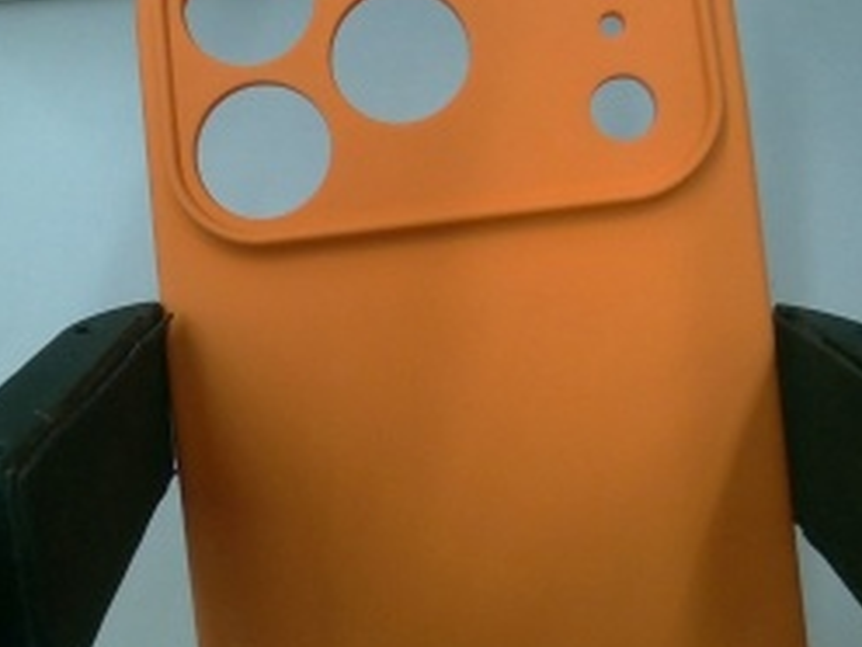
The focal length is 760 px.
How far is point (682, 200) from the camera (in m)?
0.08
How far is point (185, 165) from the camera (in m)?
0.09
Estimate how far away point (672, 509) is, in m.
0.08
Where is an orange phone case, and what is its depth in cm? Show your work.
Pixel: (488, 506)
Edges: (170, 342), (761, 279)
Span in pixels = √((761 − 170)² + (342 − 279)²) = 594 px
True span ≈ 6.7 cm
Depth = focal length × true span ÷ span in pixels = 760 × 6.7 ÷ 594 = 8.6 cm
